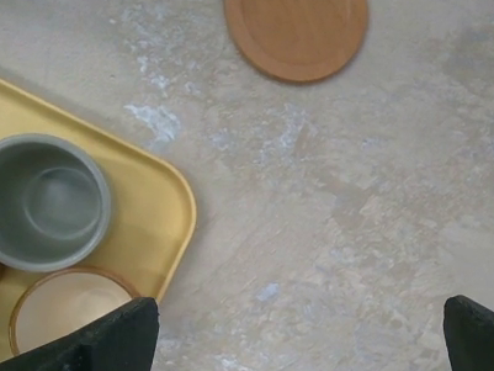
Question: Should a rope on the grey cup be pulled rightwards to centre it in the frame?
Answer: Yes

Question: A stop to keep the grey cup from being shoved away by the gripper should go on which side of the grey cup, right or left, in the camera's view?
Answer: Left

